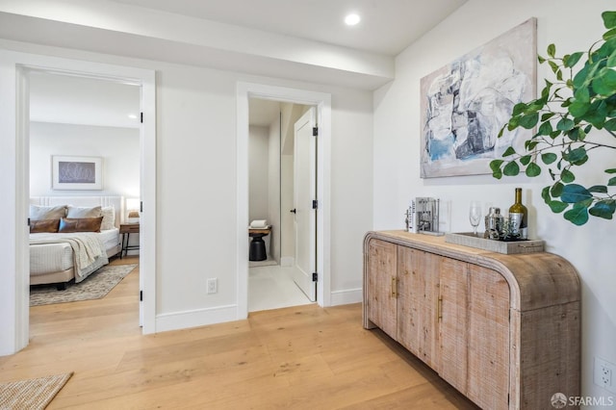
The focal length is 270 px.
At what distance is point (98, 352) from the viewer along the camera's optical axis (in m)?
1.95

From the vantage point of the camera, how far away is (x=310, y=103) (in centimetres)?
273

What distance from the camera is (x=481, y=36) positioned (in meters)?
1.79

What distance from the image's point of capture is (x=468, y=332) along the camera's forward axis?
1.39 meters

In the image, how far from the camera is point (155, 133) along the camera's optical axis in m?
2.24

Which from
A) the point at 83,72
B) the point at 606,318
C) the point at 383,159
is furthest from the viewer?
the point at 383,159

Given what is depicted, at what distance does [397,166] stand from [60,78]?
3.96 meters

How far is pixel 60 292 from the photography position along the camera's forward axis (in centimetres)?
316

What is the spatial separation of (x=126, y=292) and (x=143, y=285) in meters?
1.27

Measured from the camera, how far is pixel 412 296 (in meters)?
1.79

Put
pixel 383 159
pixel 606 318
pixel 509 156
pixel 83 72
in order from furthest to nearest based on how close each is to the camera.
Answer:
pixel 383 159 → pixel 83 72 → pixel 509 156 → pixel 606 318

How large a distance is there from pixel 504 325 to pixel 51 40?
10.8 ft

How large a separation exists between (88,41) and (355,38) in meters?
2.04

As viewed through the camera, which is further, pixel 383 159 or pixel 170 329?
pixel 383 159

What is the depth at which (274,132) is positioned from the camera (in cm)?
474

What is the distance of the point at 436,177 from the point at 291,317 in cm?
177

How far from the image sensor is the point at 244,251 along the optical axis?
2520 millimetres

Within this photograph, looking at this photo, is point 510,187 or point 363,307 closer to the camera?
point 510,187

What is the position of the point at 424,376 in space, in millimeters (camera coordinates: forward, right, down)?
(1696, 731, 1074)

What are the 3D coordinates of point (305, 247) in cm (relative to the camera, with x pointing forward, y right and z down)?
(322, -3, 51)

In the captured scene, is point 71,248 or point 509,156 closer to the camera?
point 509,156

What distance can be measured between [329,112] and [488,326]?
2.20 metres

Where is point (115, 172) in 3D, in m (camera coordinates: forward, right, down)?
(5.20, -3.68, -0.62)
